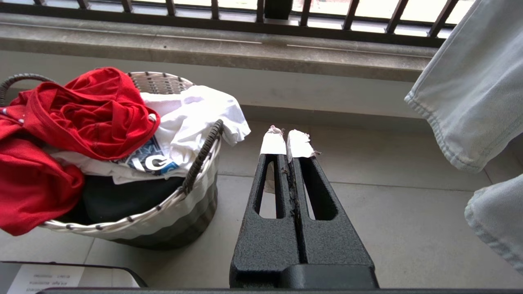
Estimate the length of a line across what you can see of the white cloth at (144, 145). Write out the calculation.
Physical size ≈ 27.8 cm
Edges: (97, 175), (227, 94)
Size in pixels = sqrt((227 - 97)^2 + (175 - 94)^2) = 153 px
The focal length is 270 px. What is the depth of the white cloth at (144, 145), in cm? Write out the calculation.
Depth = focal length * physical size / size in pixels = 270 * 27.8 / 153 = 49.1 cm
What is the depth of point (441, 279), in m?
0.694
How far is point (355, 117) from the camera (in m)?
0.938
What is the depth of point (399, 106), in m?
0.889
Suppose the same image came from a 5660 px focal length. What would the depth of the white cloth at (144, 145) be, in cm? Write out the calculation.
Depth = focal length * physical size / size in pixels = 5660 * 27.8 / 153 = 1028.4 cm
